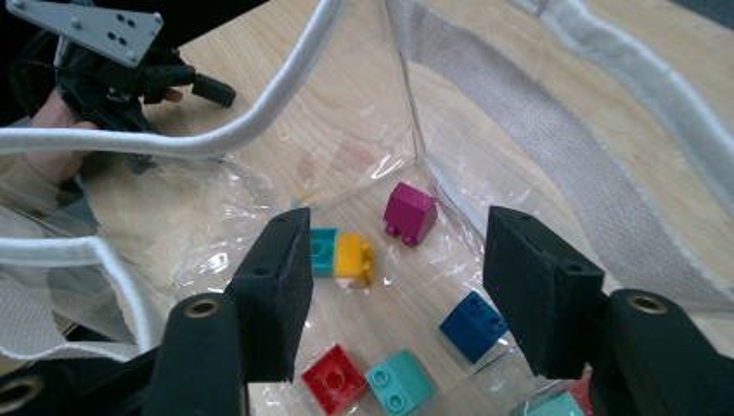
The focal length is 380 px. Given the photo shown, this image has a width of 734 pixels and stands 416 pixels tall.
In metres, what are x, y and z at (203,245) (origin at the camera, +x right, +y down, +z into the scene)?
(-0.140, 0.032, 0.322)

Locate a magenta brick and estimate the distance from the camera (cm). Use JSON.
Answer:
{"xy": [411, 212], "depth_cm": 27.8}

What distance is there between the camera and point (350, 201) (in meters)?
0.323

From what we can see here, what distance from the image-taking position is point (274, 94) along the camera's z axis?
0.117 meters

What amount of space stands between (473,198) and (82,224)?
14.10 inches

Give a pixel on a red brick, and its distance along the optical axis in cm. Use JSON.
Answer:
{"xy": [334, 375], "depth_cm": 24.2}

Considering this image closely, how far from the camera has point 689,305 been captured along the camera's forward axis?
0.382 ft

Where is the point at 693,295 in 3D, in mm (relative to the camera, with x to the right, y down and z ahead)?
(99, 26, 113)

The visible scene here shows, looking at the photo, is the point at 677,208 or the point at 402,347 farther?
the point at 677,208

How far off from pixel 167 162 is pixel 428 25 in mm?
306

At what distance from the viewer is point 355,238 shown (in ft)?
0.896

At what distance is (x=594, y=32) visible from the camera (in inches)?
4.29

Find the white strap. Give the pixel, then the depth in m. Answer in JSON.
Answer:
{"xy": [262, 113], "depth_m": 0.116}

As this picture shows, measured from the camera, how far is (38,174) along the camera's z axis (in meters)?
0.336

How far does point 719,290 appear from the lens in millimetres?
105

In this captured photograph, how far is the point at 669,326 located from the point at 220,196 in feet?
1.112

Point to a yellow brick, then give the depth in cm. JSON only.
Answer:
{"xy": [354, 259], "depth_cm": 26.3}

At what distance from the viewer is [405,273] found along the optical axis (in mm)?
286

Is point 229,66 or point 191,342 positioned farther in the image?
point 229,66

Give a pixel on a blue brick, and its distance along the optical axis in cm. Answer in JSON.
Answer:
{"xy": [471, 323], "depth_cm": 23.5}

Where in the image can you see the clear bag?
(381,104)

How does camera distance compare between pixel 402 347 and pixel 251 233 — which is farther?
pixel 251 233

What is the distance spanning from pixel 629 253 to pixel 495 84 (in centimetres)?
9.0
